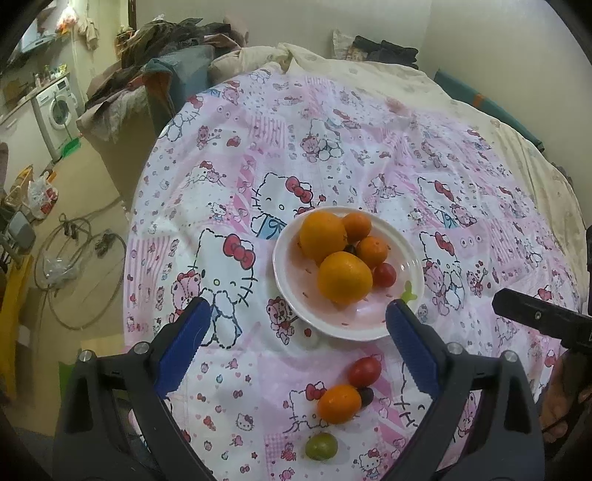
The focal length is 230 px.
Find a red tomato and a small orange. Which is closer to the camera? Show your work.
Red tomato: pixel (365, 371), depth ≈ 19.4 cm
Small orange: pixel (373, 249), depth ≈ 28.2 cm
Comparison: 19.4 < 28.2
Answer: red tomato
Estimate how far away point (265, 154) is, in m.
0.397
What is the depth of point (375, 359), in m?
0.206
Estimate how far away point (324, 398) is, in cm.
17.1
